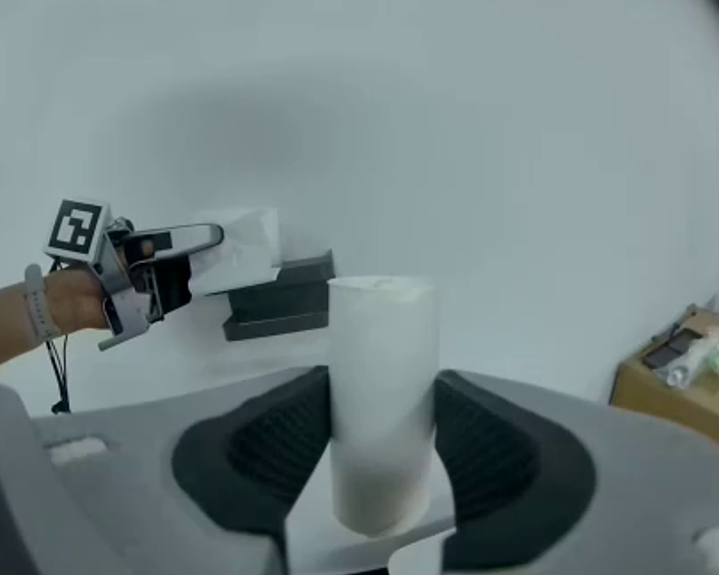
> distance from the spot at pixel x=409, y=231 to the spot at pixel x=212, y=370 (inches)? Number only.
16.0
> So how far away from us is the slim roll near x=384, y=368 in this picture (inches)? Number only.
3.8
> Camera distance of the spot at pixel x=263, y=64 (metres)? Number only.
0.321
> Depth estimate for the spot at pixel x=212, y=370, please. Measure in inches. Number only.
17.2
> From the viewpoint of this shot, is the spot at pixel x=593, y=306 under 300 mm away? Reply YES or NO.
NO
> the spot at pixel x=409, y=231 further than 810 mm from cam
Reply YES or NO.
NO
